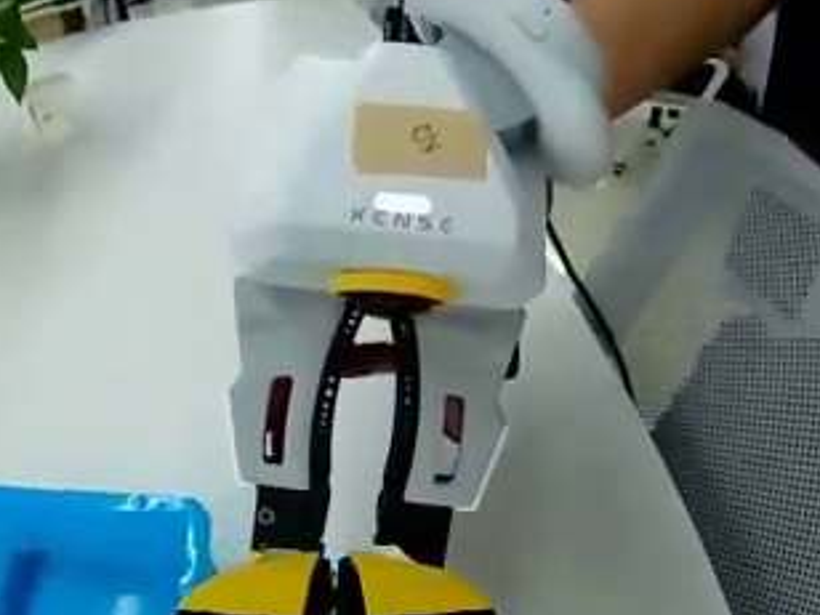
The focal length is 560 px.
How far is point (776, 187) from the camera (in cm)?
23.3
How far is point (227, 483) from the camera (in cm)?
26.4
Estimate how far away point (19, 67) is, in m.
0.508
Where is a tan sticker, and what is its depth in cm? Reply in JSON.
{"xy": [400, 139], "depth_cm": 10.5}
